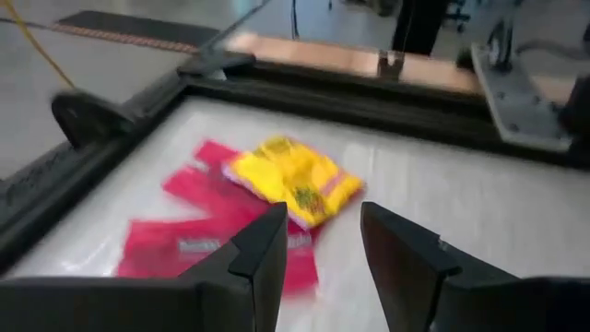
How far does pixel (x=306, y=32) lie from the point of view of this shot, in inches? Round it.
Around 100 inches
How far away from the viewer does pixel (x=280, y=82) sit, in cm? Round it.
Around 30 centimeters
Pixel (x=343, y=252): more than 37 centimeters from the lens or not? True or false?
False
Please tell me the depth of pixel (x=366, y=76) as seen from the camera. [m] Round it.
Around 0.30 meters
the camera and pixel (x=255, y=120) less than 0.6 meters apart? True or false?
True
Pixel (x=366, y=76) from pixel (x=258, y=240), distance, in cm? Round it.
Around 26 centimeters
